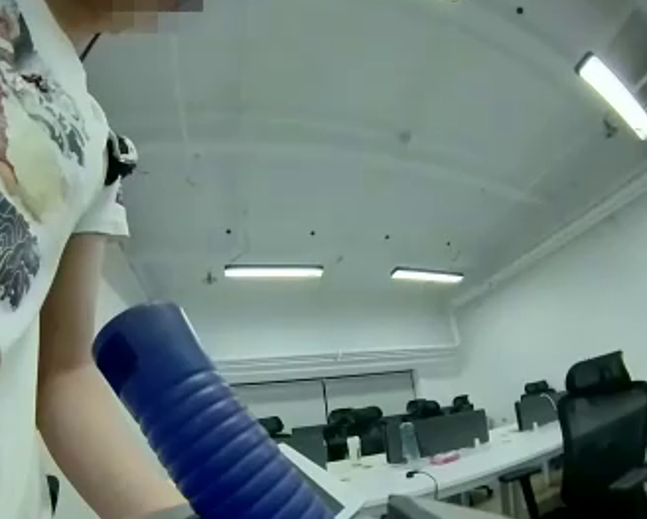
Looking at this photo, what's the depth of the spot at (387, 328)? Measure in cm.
I'd estimate 537 cm.
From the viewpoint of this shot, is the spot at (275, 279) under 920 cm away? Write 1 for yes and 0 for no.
1
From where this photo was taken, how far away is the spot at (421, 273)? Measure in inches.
About 172 in.
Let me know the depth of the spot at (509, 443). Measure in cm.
Somewhere near 162 cm.
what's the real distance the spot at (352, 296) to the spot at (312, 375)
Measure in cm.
Roughly 163 cm.
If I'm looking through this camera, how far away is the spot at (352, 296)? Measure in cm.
Approximately 548 cm.
